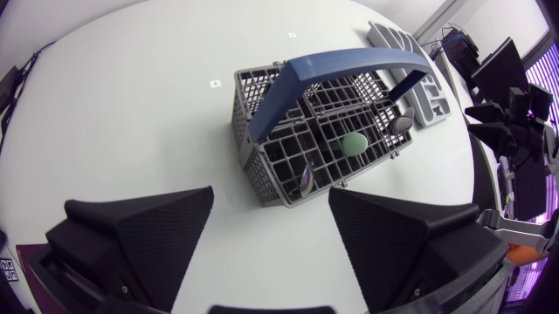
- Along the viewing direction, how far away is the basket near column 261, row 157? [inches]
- Roughly 6.9 in from the viewpoint.
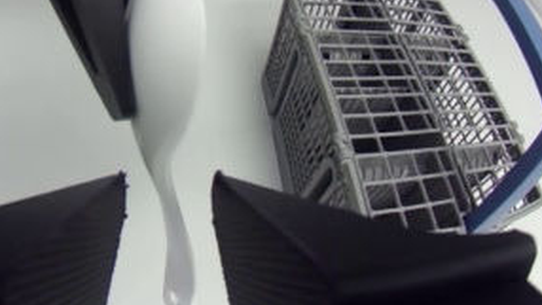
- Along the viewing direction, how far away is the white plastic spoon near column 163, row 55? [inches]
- Roughly 3.1 in from the viewpoint.
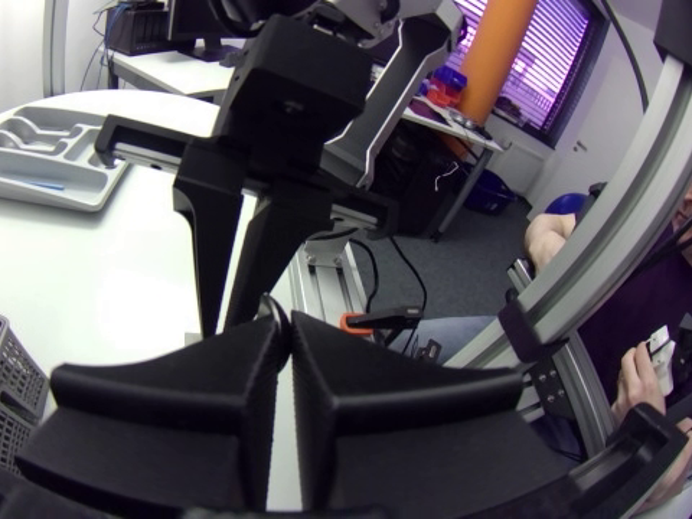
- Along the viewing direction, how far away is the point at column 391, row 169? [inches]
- Roughly 76.0 in from the viewpoint.
